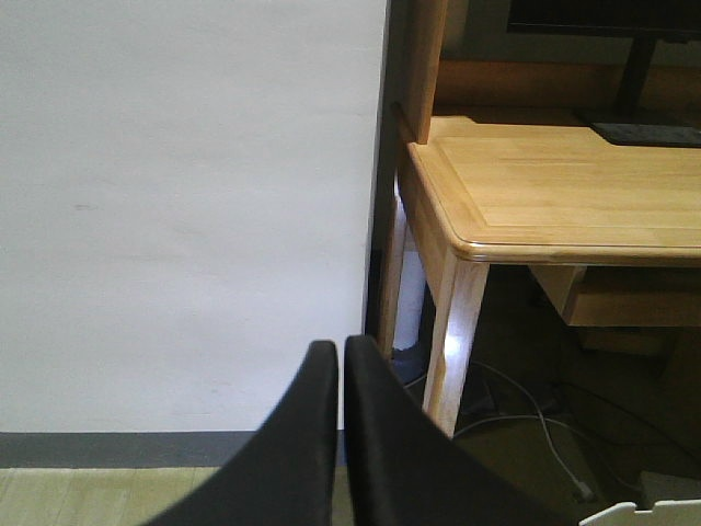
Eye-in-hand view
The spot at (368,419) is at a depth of 8.5 centimeters.
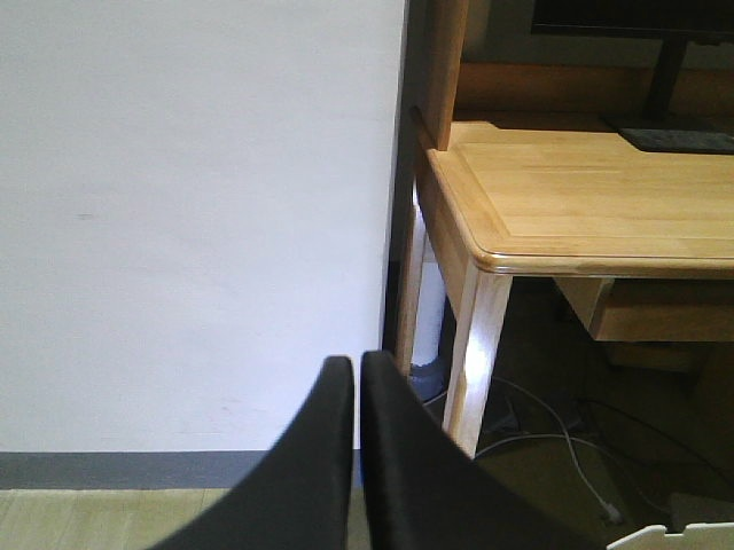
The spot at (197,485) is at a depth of 110.1 centimeters.
